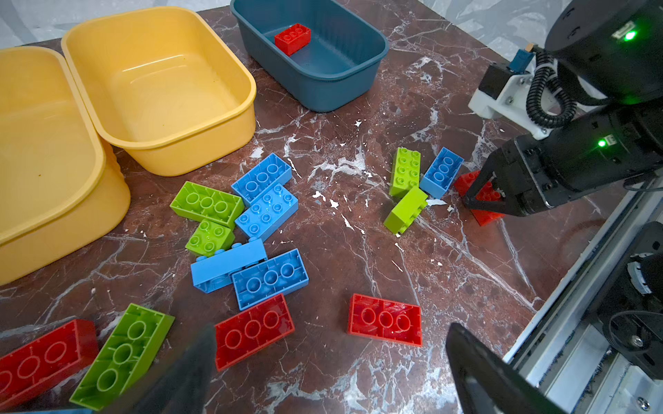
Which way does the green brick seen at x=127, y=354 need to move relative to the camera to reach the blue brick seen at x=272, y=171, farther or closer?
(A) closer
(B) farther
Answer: B
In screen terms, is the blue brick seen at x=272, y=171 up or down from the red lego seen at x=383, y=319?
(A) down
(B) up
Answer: B
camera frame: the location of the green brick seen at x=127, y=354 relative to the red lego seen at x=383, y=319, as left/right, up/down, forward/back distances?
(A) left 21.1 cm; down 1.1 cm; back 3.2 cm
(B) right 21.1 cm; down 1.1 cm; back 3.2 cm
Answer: A
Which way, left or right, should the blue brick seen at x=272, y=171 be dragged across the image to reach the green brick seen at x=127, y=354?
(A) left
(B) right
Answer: A
